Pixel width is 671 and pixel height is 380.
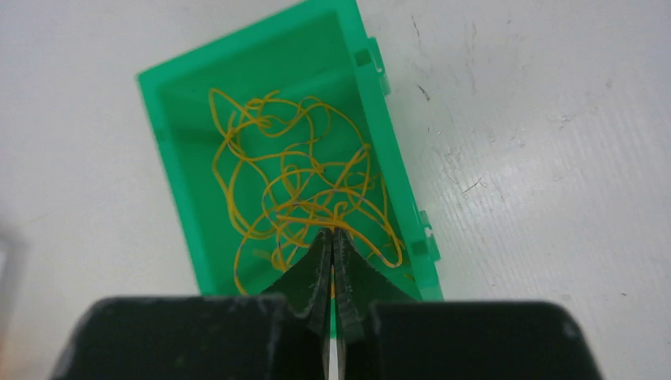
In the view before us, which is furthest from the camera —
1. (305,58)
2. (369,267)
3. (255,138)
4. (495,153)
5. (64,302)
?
(64,302)

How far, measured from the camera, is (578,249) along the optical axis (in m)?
0.211

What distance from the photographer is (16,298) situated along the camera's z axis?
312 millimetres

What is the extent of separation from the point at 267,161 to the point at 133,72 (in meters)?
0.137

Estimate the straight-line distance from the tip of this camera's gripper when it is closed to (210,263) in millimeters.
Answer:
75

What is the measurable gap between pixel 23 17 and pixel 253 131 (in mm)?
238

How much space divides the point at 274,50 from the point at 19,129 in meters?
0.277

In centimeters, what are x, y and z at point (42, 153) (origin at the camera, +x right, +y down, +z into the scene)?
(-25.6, -3.4, 29.4)

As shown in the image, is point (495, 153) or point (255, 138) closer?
point (495, 153)

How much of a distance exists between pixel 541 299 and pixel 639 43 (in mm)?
162

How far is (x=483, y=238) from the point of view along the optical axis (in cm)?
22.2

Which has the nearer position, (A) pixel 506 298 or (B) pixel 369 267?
(B) pixel 369 267

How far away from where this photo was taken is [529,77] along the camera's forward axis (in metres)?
0.209

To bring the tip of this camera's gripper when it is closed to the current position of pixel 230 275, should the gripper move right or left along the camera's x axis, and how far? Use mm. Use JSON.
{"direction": "left", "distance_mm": 58}

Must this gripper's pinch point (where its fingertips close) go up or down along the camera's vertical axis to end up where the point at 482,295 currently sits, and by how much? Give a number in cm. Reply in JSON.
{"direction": "down", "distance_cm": 5.0}

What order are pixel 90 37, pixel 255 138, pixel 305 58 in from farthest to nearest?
1. pixel 90 37
2. pixel 255 138
3. pixel 305 58

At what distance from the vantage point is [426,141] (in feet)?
0.739

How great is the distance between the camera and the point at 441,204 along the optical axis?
22.6cm

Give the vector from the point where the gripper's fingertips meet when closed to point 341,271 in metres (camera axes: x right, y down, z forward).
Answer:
(0.003, 0.004, -0.055)

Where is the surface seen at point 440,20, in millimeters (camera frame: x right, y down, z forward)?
(67, -111, 218)

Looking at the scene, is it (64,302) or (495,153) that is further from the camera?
(64,302)

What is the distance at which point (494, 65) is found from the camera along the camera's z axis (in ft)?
0.699

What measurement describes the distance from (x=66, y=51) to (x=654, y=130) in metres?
0.427

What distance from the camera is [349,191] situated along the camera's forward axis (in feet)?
0.761

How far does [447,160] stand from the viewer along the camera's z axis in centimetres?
22.3

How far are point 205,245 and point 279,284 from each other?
0.109 meters

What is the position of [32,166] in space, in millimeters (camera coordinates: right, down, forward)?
(-267, -23, 297)
